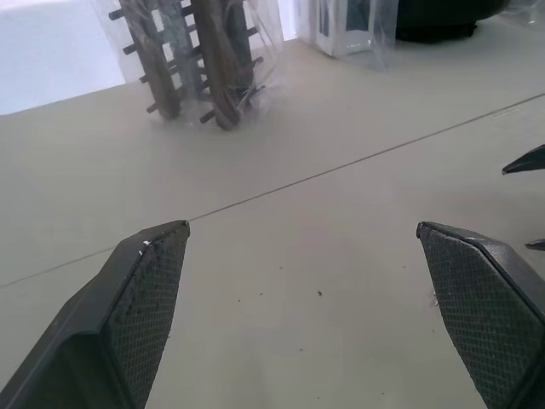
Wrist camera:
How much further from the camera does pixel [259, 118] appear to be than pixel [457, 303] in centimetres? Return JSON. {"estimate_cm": 33.2}
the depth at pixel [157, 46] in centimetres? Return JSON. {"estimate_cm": 38.7}
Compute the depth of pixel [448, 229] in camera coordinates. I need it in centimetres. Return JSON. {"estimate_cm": 8.7}
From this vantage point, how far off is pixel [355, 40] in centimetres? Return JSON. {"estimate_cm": 50.5}
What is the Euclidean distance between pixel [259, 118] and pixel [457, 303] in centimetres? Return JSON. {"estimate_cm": 36.3}
